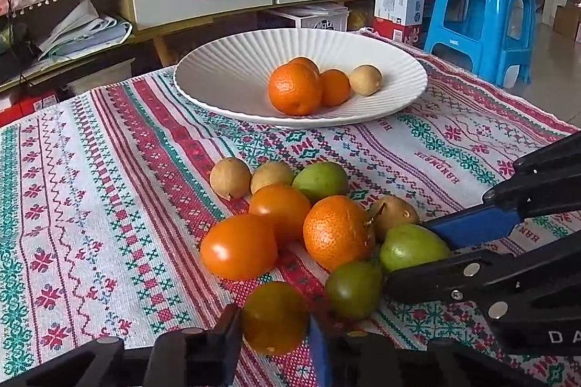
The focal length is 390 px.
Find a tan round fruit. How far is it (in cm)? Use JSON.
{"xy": [228, 176], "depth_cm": 23.0}
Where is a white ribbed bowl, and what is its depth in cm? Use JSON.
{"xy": [226, 74], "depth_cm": 33.4}
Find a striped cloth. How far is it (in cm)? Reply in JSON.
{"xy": [60, 230], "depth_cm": 21.2}
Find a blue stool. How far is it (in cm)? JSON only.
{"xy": [481, 36], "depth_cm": 112.0}
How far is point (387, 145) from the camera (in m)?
0.282
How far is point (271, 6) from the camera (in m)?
1.176
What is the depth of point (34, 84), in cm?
89.8
